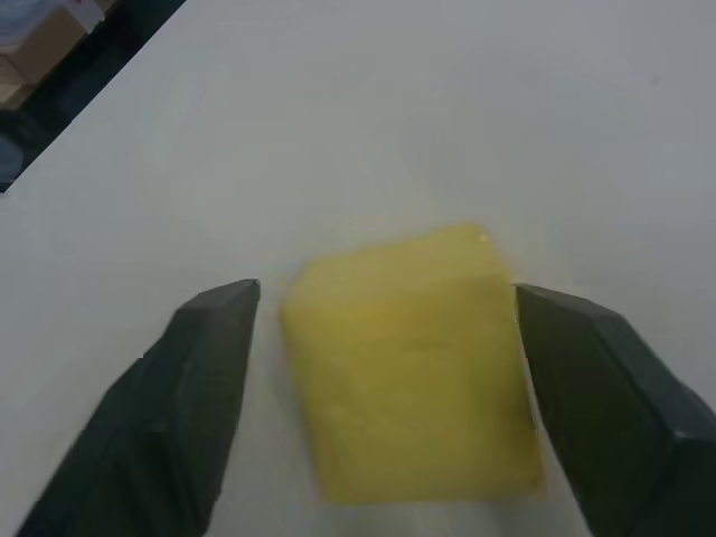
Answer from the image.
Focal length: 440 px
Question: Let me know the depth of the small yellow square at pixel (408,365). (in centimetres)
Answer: 8.8cm or so.

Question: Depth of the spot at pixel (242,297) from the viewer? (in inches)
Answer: I'd estimate 3.5in.

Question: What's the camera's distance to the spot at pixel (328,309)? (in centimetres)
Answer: Roughly 9.3cm from the viewpoint.

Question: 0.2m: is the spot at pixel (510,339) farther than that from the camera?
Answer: no

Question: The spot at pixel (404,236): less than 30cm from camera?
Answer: yes

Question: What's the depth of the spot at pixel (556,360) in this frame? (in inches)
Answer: Approximately 3.1in.

